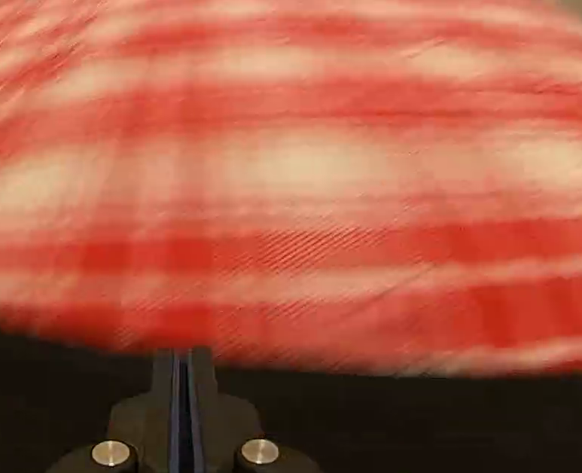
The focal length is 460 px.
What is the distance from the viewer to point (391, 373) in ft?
0.528

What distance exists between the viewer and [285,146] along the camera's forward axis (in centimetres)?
26.9

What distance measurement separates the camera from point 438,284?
0.190 meters

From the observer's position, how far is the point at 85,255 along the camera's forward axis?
0.664 ft

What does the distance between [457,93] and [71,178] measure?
0.908ft

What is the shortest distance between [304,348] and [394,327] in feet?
0.120

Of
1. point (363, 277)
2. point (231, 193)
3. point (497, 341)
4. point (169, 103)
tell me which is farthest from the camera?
point (169, 103)

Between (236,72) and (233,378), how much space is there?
0.880ft

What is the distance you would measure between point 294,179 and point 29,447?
7.02 inches

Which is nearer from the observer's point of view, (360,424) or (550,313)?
(360,424)

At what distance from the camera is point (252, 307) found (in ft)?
0.599

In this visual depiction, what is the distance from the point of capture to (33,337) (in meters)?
0.166

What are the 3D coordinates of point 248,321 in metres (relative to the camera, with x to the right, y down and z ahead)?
(-0.016, 0.033, 0.177)

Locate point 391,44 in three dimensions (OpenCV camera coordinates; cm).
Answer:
(10.2, -17.5, 40.0)

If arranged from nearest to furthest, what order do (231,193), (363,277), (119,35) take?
(363,277)
(231,193)
(119,35)

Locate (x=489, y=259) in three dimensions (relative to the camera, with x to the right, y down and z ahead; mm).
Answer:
(93, 10, 201)

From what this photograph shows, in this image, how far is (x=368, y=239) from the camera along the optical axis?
210mm

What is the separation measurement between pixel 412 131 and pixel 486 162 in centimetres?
5.1

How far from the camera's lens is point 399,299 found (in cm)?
18.5

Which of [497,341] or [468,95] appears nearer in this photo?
[497,341]

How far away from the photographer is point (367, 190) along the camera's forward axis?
0.237m

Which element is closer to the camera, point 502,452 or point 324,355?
point 502,452
